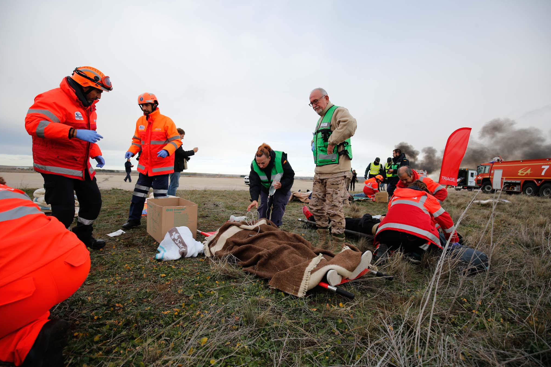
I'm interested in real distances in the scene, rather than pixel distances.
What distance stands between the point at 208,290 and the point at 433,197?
2.69 metres

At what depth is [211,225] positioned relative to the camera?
4.38m

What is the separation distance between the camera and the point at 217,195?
30.0 ft

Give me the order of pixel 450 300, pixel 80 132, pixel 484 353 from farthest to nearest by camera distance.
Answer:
pixel 80 132
pixel 450 300
pixel 484 353

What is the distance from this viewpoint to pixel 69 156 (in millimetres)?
2557

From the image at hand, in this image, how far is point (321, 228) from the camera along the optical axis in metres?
3.48

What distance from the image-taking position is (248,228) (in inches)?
113

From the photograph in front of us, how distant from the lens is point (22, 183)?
9539 mm

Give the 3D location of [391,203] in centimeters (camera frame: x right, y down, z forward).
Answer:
(139, 24, 292)

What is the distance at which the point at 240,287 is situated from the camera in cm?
206

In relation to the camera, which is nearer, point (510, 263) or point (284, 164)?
point (510, 263)

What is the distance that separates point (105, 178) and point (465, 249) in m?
23.3

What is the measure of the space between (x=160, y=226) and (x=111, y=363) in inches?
79.6

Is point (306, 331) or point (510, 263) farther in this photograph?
point (510, 263)

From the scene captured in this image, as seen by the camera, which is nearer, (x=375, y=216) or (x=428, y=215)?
(x=428, y=215)

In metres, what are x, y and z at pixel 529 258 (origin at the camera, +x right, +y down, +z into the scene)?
(2.86, 0.85, 2.74)

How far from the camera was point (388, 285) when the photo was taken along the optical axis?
2206 mm

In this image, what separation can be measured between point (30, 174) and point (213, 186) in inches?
591

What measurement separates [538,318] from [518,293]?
0.51 m

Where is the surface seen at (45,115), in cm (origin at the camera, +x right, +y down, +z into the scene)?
(-219, -65, 234)

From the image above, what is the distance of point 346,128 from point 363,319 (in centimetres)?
212

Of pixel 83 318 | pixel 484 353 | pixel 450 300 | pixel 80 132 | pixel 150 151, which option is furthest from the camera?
pixel 150 151

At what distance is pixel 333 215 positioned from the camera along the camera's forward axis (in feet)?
10.8
